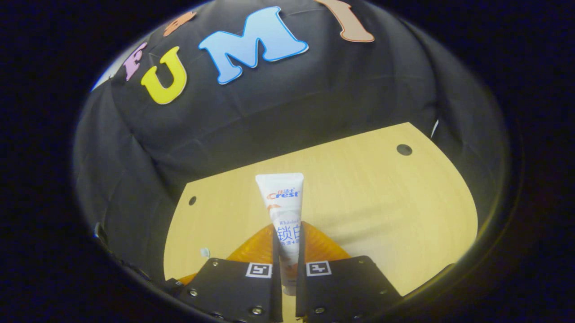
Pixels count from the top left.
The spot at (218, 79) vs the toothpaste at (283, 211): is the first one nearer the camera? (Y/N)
N

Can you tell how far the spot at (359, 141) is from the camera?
0.447 metres

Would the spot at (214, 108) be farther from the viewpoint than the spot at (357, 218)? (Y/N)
Y

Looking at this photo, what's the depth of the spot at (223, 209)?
0.398 metres

